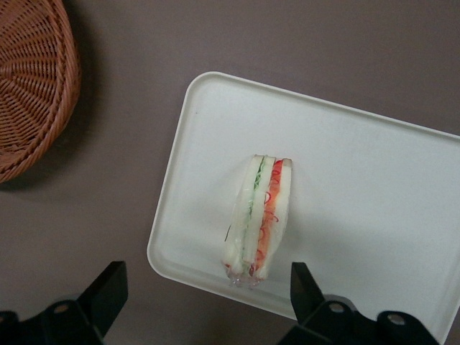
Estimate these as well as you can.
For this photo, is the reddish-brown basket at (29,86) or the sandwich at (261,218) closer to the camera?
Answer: sandwich
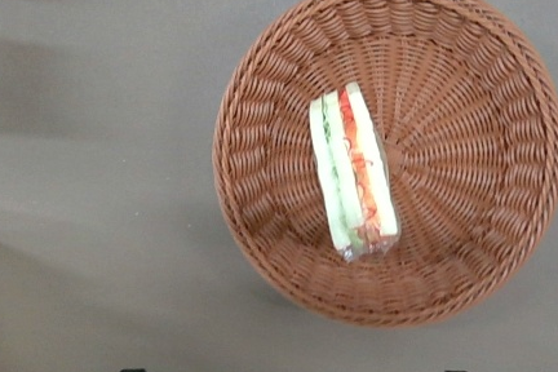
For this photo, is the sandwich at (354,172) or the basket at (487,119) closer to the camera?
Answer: sandwich
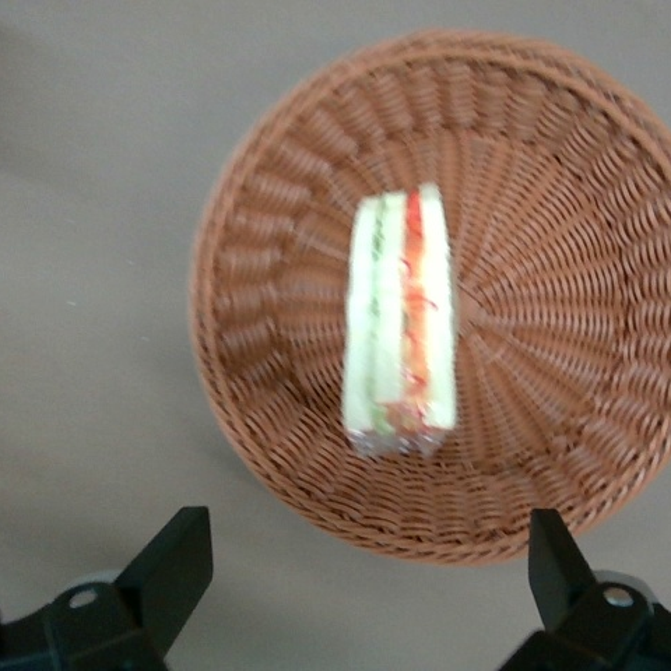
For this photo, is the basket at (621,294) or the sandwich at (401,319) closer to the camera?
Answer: sandwich
